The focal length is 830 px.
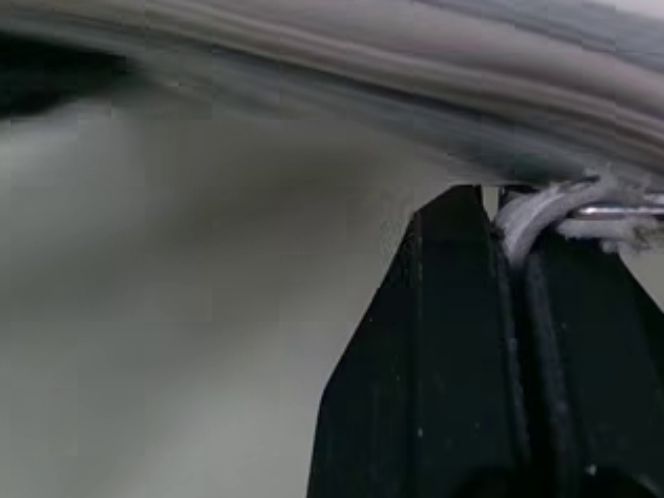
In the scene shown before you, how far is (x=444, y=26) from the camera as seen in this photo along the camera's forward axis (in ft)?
0.280

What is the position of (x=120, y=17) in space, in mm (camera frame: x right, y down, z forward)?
(-23, -26, 92)

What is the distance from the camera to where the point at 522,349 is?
0.071 meters

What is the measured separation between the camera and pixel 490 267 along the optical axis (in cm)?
7.3

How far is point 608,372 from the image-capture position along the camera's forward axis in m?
0.065

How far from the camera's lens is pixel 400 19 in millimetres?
85

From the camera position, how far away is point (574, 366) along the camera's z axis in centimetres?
6.5

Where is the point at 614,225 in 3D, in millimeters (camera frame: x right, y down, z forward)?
(26, -2, 76)

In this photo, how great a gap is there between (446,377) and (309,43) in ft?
0.129

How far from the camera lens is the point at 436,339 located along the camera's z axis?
2.64 inches

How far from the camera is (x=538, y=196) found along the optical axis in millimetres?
79

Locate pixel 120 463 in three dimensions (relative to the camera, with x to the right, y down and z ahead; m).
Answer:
(-0.034, 0.035, 0.145)

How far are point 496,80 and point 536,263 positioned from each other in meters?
0.021

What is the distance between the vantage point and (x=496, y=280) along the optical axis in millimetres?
73
